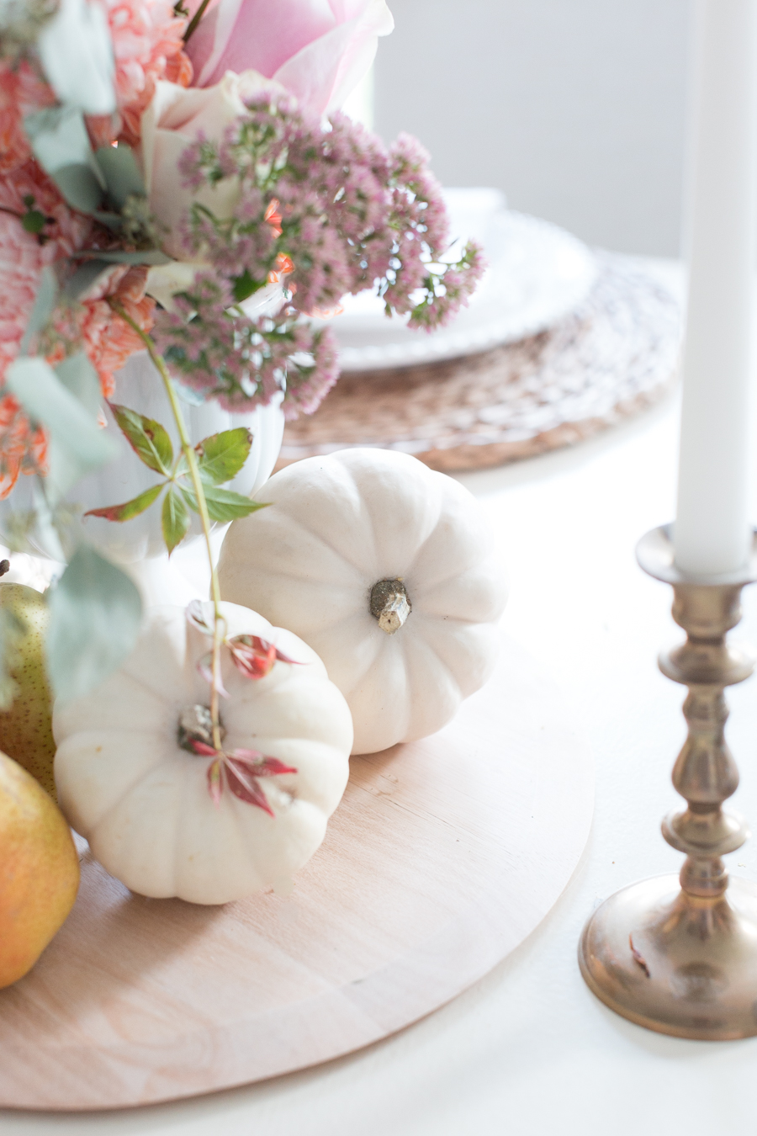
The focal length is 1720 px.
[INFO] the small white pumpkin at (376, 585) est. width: 0.093 m
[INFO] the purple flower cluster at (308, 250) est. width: 0.087 m
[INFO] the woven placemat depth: 0.901 m
